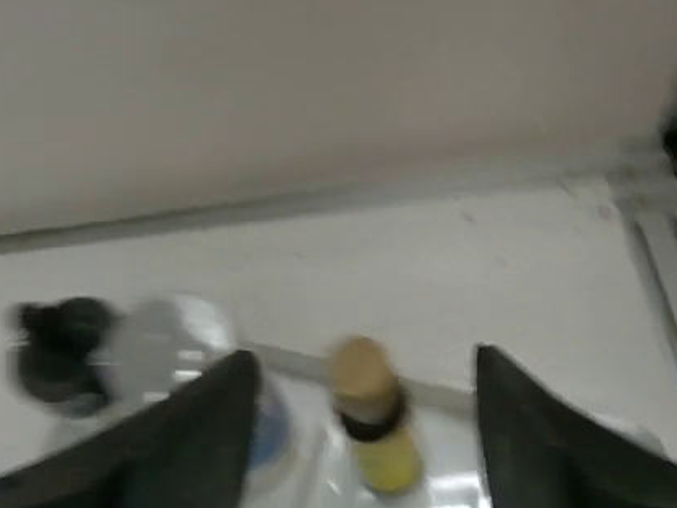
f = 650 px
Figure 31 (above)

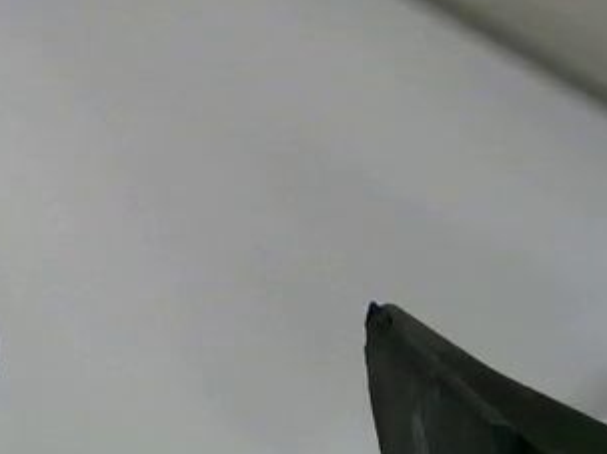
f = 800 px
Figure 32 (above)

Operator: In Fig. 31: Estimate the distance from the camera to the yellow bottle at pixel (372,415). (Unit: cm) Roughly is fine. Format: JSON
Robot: {"estimate_cm": 27}
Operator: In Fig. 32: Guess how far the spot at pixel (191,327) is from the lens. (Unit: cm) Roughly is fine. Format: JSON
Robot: {"estimate_cm": 42}
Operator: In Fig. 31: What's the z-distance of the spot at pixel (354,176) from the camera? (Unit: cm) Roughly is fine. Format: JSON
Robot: {"estimate_cm": 52}
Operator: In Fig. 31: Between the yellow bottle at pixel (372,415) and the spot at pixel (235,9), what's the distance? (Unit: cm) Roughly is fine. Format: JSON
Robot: {"estimate_cm": 26}
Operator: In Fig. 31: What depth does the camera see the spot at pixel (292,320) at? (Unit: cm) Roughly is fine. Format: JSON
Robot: {"estimate_cm": 48}
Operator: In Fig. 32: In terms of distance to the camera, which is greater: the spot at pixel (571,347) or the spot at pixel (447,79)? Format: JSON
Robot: {"estimate": "spot at pixel (447,79)"}
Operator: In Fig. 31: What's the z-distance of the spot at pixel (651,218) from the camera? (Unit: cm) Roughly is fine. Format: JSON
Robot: {"estimate_cm": 48}
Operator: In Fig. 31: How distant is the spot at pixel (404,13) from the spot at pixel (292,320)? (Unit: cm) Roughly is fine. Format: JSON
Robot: {"estimate_cm": 22}
